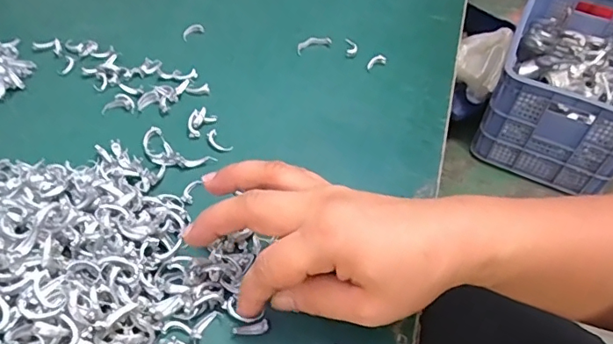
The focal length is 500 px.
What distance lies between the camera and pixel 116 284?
268 millimetres

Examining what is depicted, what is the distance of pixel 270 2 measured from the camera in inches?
19.70

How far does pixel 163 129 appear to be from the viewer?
0.376 m

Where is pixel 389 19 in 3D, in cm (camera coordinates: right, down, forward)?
(8.0, -14.8, 48.1)

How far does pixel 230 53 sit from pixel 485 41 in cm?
95.9

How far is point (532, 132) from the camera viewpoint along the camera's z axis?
119.5 centimetres

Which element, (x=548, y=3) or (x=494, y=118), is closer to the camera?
(x=494, y=118)

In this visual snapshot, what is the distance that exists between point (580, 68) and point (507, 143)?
0.793 ft

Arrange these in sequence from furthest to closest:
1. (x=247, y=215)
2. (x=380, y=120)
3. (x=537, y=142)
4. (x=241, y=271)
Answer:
(x=537, y=142) → (x=380, y=120) → (x=241, y=271) → (x=247, y=215)

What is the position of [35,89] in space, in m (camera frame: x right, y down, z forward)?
(-0.221, -0.068, 0.405)

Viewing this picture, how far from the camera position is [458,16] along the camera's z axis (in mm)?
485

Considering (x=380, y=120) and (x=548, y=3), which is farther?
(x=548, y=3)

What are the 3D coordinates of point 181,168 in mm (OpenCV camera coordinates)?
(-88, -2, 351)

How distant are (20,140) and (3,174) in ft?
0.128

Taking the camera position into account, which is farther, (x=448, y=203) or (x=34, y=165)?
(x=34, y=165)

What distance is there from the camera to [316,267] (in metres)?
0.238

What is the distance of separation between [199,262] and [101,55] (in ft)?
0.772

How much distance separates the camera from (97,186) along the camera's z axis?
300mm

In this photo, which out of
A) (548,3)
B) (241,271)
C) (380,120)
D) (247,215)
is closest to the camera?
(247,215)

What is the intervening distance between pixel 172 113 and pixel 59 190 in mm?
114

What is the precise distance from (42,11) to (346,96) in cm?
30.2

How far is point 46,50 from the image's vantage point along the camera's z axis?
43.2cm

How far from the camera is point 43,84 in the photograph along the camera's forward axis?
1.336 ft
